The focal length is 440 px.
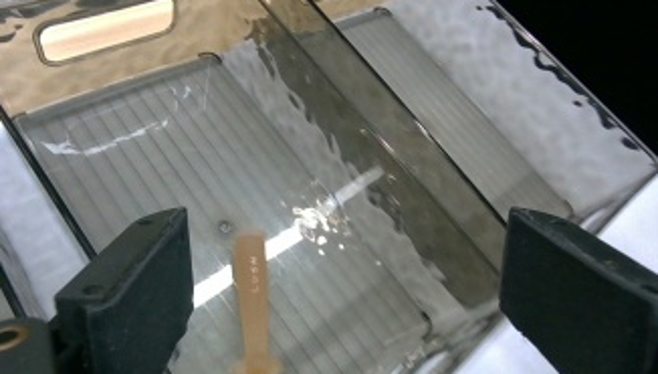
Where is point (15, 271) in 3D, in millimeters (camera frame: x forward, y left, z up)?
(182, 136, -37)

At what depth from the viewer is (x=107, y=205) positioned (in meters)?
0.250

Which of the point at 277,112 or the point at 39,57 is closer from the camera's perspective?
the point at 39,57

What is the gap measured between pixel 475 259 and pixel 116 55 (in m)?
0.249

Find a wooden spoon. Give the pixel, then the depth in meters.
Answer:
[251,294], 0.236 meters

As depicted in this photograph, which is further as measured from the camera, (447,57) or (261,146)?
(447,57)

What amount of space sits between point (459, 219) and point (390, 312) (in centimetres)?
7.2

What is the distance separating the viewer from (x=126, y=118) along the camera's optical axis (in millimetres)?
282

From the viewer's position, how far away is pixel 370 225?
28.0cm

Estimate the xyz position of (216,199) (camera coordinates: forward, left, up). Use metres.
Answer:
(0.273, 0.071, -0.008)

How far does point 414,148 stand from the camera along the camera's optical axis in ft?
0.847

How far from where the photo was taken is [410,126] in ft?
0.841

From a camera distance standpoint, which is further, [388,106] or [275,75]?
[275,75]

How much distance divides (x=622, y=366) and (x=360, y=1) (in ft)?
1.251

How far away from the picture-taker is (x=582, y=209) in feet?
1.169

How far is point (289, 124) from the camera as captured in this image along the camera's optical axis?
11.86 inches

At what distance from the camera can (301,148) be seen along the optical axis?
30.2cm

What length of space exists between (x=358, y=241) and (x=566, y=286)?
0.210m
